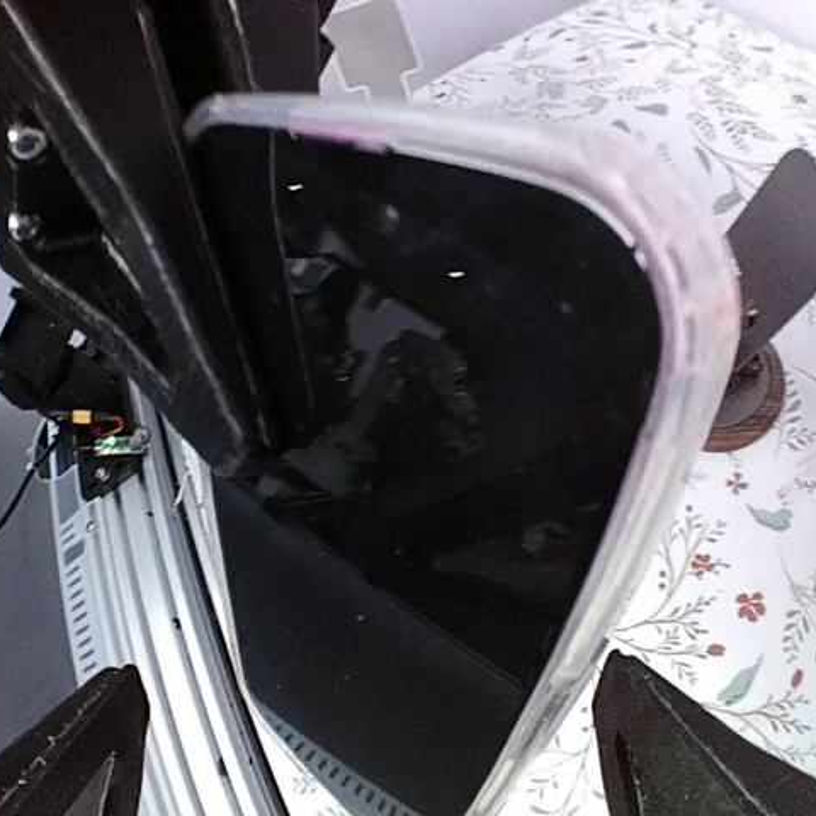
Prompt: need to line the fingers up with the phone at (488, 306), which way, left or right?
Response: right

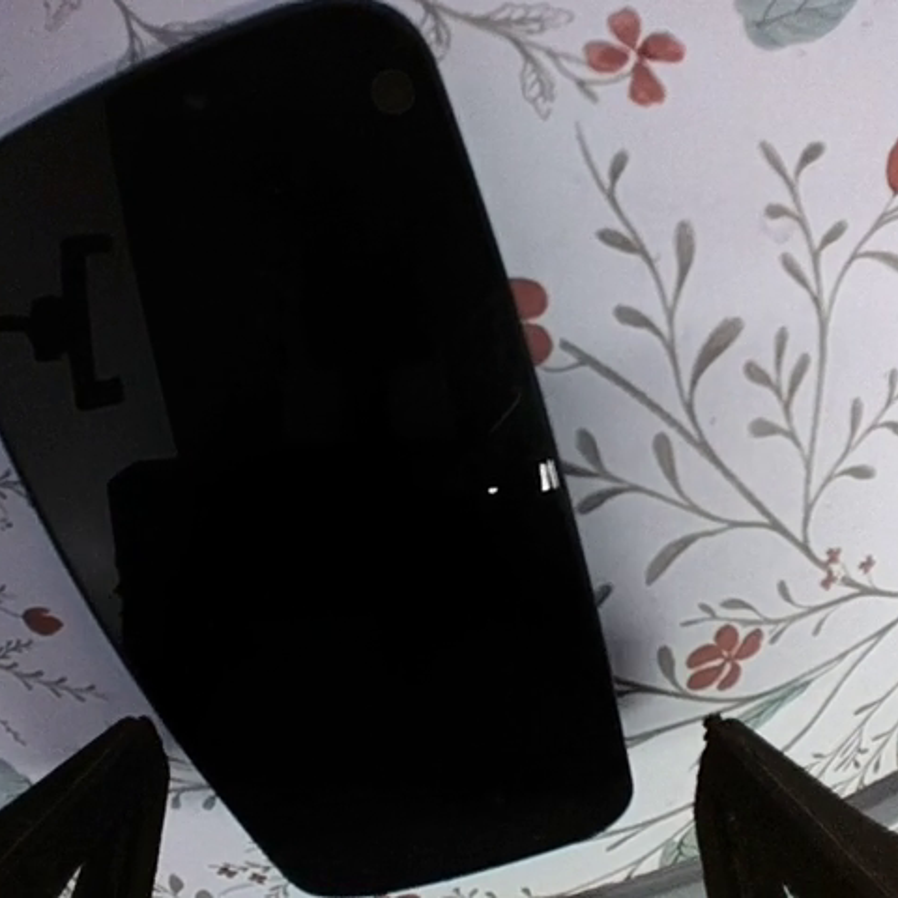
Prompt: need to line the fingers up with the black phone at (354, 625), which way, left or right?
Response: left

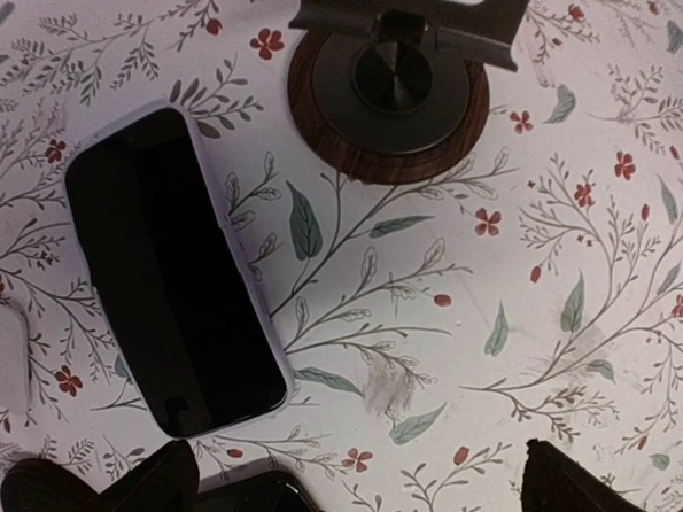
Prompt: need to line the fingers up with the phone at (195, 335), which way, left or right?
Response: left

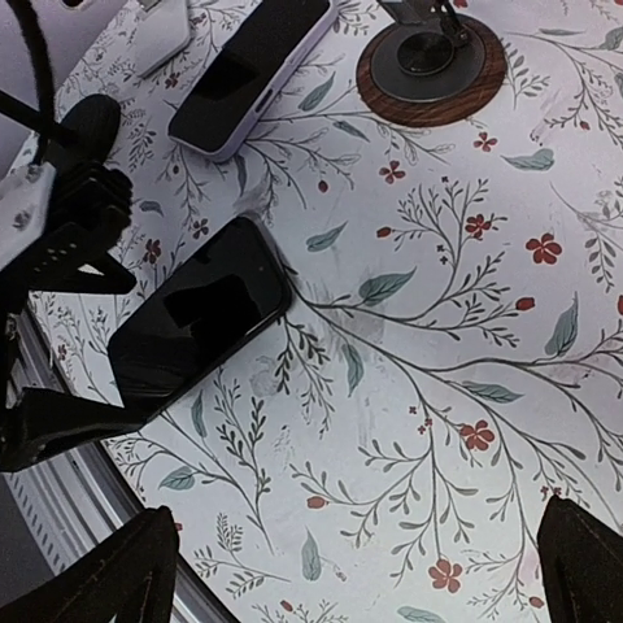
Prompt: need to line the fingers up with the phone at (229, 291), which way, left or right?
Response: left

